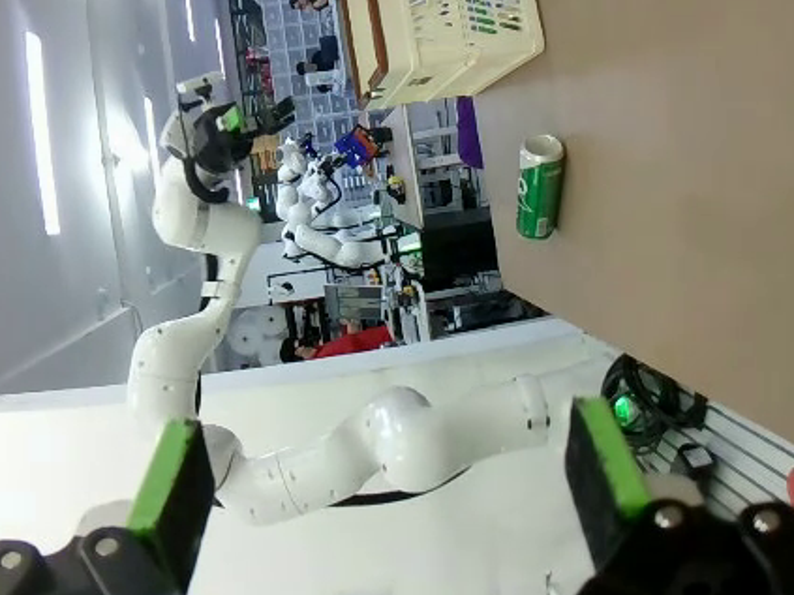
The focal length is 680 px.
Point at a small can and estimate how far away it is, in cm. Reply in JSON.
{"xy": [541, 190], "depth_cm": 79.9}
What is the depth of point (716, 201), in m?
0.47
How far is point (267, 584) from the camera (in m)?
1.80
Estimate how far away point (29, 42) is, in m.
2.91
